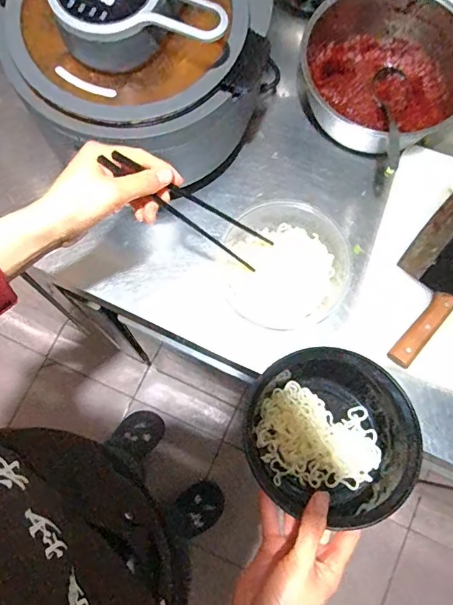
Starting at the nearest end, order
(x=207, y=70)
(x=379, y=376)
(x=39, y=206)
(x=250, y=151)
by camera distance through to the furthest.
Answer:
(x=39, y=206) < (x=379, y=376) < (x=207, y=70) < (x=250, y=151)

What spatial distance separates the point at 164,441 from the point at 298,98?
987 millimetres

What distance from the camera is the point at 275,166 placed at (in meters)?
0.713

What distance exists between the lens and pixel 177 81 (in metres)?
0.538

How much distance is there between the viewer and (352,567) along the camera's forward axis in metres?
1.347

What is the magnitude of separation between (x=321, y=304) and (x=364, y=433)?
0.615 ft

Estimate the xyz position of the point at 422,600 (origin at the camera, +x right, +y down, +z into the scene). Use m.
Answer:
(0.585, 0.891, 1.320)

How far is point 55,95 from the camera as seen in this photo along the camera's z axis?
20.35 inches

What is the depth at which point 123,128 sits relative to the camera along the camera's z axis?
51.9 centimetres

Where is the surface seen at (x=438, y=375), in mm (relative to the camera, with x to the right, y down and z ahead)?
(289, 101, 629)

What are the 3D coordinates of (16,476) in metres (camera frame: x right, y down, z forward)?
(-0.128, 0.106, 0.268)

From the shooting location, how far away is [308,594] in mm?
356

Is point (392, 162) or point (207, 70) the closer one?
point (207, 70)

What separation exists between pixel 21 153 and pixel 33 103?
241 mm

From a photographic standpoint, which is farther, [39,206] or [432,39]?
[432,39]

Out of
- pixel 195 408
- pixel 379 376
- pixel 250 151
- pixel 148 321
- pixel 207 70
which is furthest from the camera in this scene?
pixel 195 408

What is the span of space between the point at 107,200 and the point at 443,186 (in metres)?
0.496

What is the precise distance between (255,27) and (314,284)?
31.0 cm

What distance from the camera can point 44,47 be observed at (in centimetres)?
54.2

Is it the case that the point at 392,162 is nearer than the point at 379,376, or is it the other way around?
the point at 379,376

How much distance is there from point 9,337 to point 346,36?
3.975ft

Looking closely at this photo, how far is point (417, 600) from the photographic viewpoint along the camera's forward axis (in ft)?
4.335

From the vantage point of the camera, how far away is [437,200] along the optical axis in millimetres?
673
